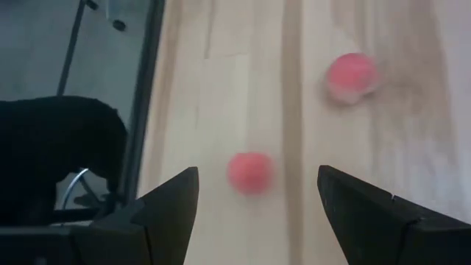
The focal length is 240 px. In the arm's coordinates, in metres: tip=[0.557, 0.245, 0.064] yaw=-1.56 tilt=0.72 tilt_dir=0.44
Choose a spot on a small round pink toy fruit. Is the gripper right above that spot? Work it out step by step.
Small round pink toy fruit: pixel (251, 165)
Spot straight below the gripper: (282, 185)
Gap right in the image ≈ -0.018 m
Gap up in the image ≈ 0.012 m
Image right, in the arm's axes = (cos(yaw), sin(yaw)) = (cos(-1.56), sin(-1.56)) = (0.011, -1.000)
Image up, in the arm's axes = (-sin(yaw), cos(yaw)) = (1.000, 0.011)
Move = gap right × image right + gap up × image up = -0.018 × (0.011, -1.000) + 0.012 × (1.000, 0.011) = (0.012, 0.018) m
Goal = tip + move = (0.557, 0.245) + (0.012, 0.018) = (0.569, 0.263) m
Distance to move = √(0.012² + 0.018²) = 0.022 m
Lined up (within 0.02 m)? 0.022 ≥ 0.02, so no
